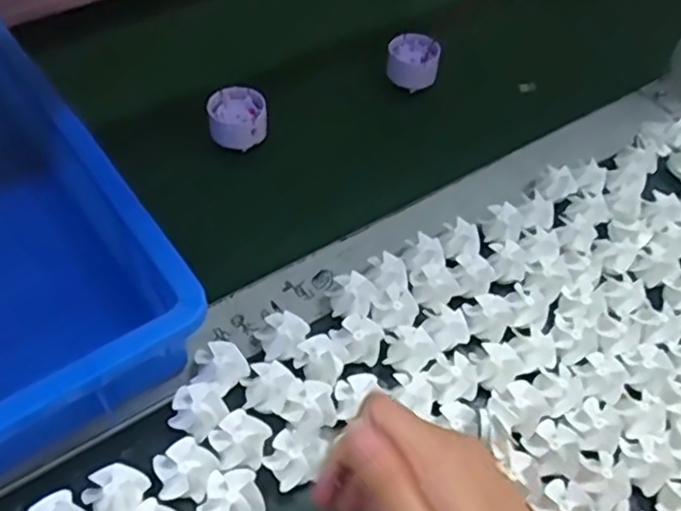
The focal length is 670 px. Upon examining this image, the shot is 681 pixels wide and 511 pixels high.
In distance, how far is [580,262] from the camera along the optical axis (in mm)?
466

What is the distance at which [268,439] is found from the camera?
15.35 inches

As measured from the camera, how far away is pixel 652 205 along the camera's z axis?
0.51m

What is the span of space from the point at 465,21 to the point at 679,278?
532 millimetres

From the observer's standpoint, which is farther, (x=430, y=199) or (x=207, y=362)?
(x=430, y=199)

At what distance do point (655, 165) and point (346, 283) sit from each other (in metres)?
0.28

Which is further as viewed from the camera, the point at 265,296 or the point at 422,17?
the point at 422,17

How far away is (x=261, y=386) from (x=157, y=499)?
84 millimetres

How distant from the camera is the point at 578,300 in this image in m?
0.45

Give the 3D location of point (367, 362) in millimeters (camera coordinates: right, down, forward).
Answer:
(17, 69, 427)

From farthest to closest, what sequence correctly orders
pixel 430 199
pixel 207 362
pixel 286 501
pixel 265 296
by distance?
pixel 430 199 > pixel 265 296 > pixel 207 362 > pixel 286 501

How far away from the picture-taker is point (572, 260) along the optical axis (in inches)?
18.48

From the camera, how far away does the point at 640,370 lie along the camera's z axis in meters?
0.42

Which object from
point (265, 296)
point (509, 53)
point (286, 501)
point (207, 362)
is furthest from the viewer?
point (509, 53)

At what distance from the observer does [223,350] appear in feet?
1.35

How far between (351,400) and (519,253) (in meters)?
0.17

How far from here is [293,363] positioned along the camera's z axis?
1.387ft

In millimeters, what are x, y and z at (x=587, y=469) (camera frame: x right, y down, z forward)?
(141, 122, 378)

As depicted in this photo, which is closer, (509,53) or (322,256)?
(322,256)

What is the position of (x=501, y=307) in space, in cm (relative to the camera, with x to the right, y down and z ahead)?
(10.7, 3.5, 44.2)

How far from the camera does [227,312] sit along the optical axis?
1.483 ft

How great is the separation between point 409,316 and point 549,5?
0.59 meters

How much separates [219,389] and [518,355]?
0.617 feet
